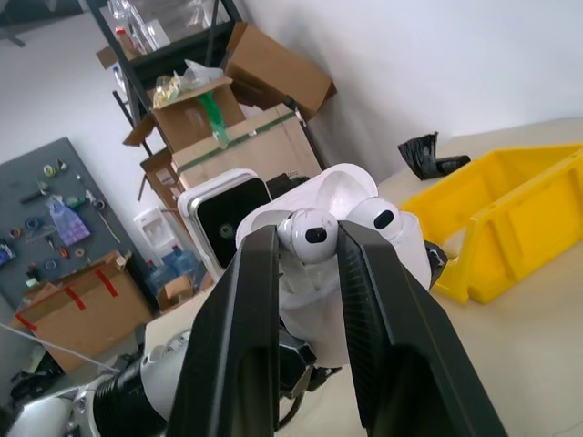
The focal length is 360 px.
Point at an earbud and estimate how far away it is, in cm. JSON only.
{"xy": [308, 232], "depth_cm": 9.6}
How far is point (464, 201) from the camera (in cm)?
42.3
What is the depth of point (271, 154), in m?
1.108
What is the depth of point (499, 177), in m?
0.434
